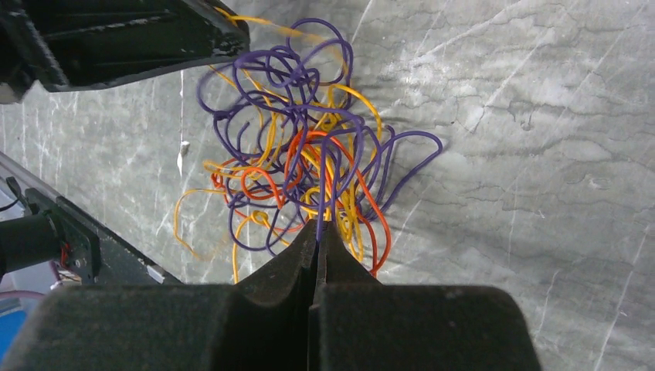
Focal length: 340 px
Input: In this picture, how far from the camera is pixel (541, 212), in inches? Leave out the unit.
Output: 5.5
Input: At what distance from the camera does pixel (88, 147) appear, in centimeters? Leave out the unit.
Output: 36.6
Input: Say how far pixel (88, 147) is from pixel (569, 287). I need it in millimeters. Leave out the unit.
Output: 442
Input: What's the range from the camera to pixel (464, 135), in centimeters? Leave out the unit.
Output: 15.1
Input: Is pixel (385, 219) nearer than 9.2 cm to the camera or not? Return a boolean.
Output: False
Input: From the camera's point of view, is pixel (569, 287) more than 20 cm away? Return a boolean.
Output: False
